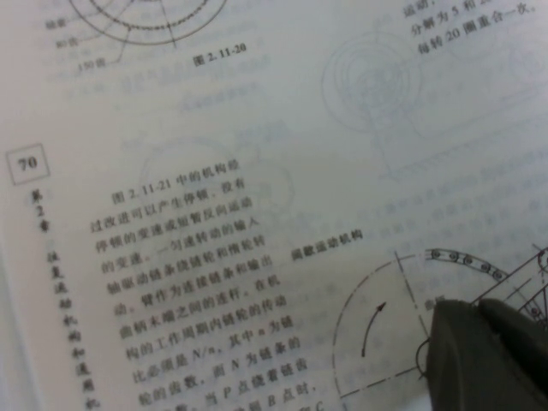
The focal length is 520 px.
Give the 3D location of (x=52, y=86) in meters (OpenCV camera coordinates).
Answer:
(-0.057, -0.033, 0.137)

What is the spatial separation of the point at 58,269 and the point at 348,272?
0.251 ft

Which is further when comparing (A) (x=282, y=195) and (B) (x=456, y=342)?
(A) (x=282, y=195)

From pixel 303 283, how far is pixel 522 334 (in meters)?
0.062

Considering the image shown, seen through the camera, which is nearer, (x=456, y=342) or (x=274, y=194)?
(x=456, y=342)

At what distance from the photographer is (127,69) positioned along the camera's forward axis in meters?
0.137

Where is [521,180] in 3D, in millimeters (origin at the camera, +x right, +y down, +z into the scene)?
(63, -8, 131)

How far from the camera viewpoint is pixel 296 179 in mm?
146

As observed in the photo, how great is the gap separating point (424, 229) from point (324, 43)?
5.8 centimetres

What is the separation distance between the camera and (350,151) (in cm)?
14.6

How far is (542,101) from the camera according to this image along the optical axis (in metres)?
0.133

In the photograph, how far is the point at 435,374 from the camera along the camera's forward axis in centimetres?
10.9

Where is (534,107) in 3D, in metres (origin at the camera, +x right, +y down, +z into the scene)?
(0.067, -0.027, 0.133)

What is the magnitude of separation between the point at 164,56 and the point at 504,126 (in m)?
0.090

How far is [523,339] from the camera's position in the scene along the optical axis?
0.305 feet

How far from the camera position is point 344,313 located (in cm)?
14.4

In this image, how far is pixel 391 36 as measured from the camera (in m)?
0.136

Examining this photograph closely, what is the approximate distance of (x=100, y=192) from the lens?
13.2 cm

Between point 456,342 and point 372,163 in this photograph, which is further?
point 372,163
